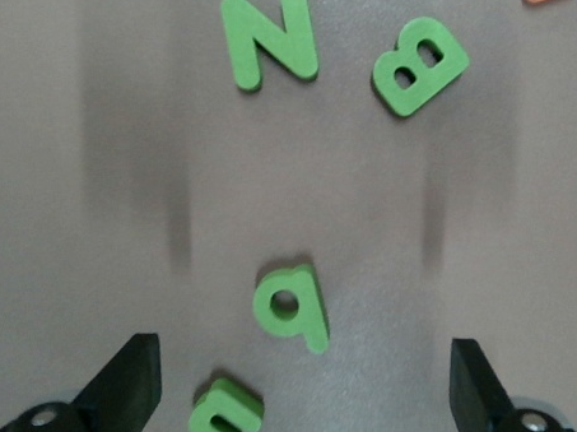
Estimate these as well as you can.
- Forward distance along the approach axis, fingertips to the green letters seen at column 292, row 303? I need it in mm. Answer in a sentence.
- The approach depth from the fingertips to the green letters seen at column 292, row 303 is about 24 mm.
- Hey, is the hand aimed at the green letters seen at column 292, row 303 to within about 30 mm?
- yes
